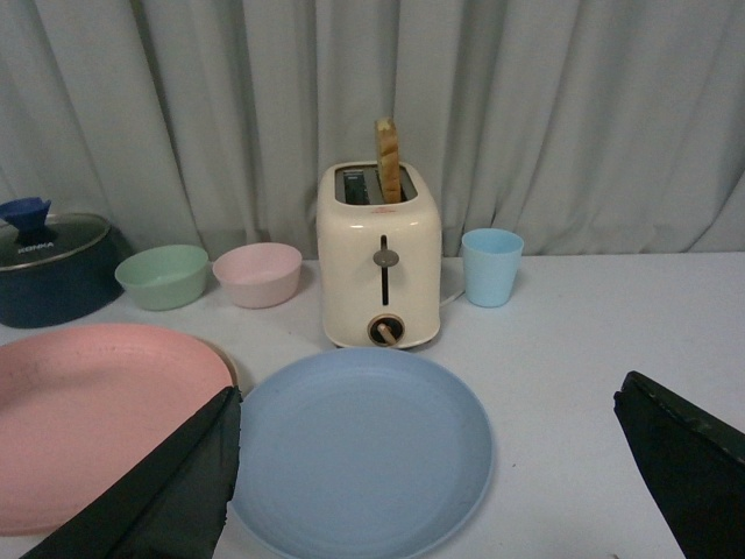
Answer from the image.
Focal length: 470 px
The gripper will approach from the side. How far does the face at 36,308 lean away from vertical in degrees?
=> About 6°
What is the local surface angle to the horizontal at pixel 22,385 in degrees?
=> About 36°
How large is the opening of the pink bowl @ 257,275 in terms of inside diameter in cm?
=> About 10.7 cm
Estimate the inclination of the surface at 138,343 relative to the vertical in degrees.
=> About 47°
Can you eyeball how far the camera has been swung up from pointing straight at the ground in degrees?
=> About 61°
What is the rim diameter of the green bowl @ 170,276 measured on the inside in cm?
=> About 10.7 cm
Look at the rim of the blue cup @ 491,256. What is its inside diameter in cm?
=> About 6.8 cm
